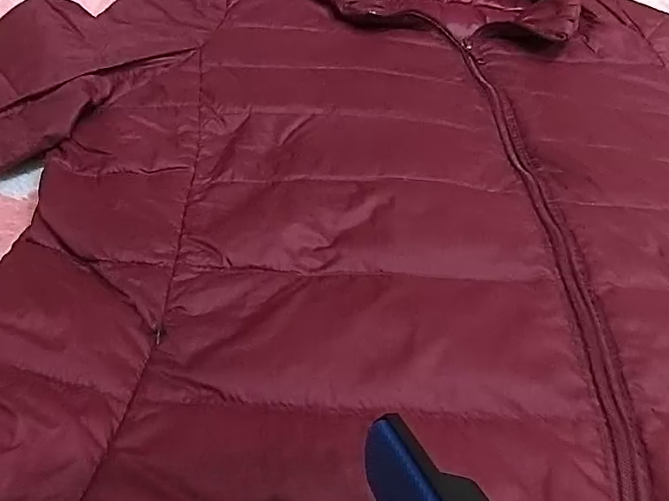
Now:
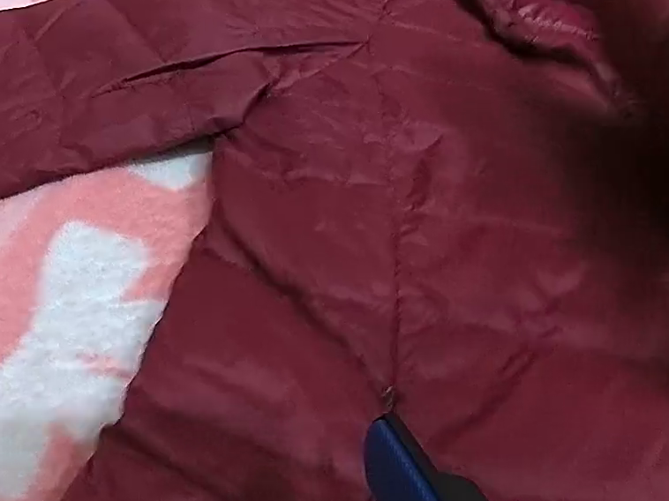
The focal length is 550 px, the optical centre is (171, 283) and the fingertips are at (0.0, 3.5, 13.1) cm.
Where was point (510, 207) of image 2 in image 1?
[310, 164]
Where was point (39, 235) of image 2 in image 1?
out of view
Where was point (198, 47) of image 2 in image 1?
[45, 79]
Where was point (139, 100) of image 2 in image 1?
out of view
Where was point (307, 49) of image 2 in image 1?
[140, 64]
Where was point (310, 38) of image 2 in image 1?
[144, 54]
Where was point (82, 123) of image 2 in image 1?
out of view
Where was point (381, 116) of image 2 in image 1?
[198, 109]
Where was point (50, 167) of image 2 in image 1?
out of view
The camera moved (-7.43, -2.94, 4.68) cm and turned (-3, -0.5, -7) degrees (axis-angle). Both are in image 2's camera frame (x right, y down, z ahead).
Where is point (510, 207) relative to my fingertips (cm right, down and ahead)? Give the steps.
Same point in image 1: (310, 164)
Lens distortion: too large to triangulate
Depth by eye ≈ 20.8 cm
Right of the camera ≈ 15.0 cm
Down from the camera ≈ -3.4 cm
Offset = (right, down, depth) − fingertips = (15.0, -3.4, 20.8) − (0.0, 3.5, 13.1) = (15.0, -6.9, 7.7) cm
Between the fingers? no
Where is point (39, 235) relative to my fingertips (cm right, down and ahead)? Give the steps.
Same point in image 1: out of view, so can't triangulate
Depth by eye ≈ 22.4 cm
Right of the camera = (x − centre x) × depth ÷ focal length = (39 − 171) × 22.4 ÷ 550 = -5.4 cm
Down from the camera = (y − centre y) × depth ÷ focal length = (235 − 283) × 22.4 ÷ 550 = -2.0 cm
Offset = (right, down, depth) − fingertips = (-5.4, -2.0, 22.4) − (0.0, 3.5, 13.1) = (-5.4, -5.5, 9.3) cm
Between the fingers? no
